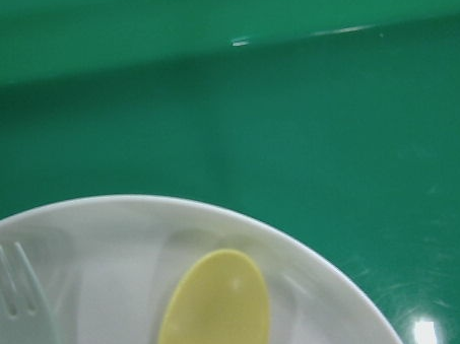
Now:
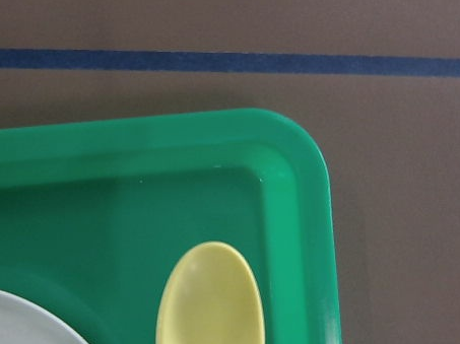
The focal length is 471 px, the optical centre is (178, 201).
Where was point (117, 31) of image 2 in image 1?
out of view
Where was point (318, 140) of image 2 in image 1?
out of view
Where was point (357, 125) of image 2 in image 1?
out of view
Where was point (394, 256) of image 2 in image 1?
out of view
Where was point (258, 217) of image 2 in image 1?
out of view
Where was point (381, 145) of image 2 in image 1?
out of view
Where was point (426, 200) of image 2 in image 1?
out of view
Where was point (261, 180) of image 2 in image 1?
out of view
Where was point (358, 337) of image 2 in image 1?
out of view
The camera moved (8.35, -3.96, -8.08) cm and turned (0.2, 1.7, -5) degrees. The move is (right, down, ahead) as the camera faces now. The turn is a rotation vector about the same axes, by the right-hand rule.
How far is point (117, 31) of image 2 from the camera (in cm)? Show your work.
Same point in image 1: out of view, so can't triangulate
Estimated depth: about 23.6 cm
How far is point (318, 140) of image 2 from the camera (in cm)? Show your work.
Same point in image 1: out of view, so can't triangulate
Estimated depth: about 24.3 cm
